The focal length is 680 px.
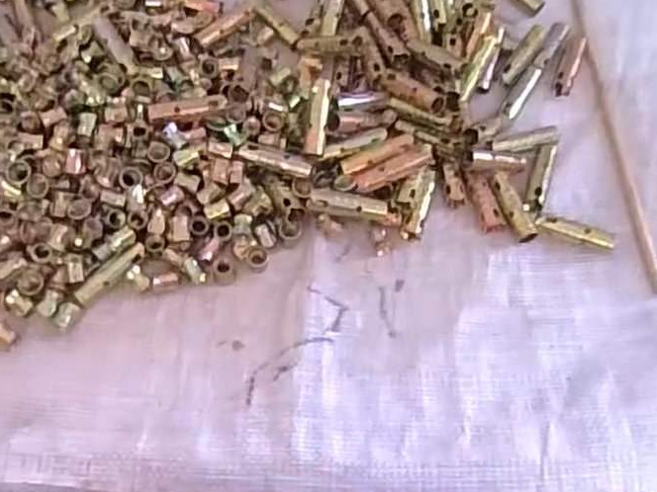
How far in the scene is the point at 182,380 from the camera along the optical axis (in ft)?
1.063

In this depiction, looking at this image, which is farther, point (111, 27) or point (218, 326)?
point (111, 27)

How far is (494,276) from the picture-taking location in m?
0.359

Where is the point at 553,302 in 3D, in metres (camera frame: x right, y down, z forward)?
(0.115, 0.029, 0.353)

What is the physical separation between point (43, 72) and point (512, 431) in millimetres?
305

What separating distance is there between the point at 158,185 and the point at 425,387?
0.549 feet

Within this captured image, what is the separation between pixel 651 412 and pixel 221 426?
0.197m

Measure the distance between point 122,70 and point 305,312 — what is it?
16.8 cm

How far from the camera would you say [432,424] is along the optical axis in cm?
32.2

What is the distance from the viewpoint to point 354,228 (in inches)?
14.30

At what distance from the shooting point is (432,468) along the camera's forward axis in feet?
1.027

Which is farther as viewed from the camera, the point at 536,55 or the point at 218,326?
the point at 536,55

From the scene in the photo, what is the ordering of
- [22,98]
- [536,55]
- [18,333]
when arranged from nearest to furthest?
[18,333]
[22,98]
[536,55]

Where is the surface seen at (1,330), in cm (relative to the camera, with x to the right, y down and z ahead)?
(-15.5, 4.0, 32.1)

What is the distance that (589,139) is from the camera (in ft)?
1.298

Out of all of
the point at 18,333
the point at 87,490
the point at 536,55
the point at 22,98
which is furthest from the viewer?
the point at 536,55

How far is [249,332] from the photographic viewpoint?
0.337 meters

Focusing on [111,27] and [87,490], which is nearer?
[87,490]

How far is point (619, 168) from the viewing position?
0.387 m

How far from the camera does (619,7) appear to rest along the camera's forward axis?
1.442 ft

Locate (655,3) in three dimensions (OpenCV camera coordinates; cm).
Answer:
(21.3, -15.8, 44.7)

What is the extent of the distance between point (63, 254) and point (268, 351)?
0.112 metres

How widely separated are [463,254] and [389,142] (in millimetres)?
71
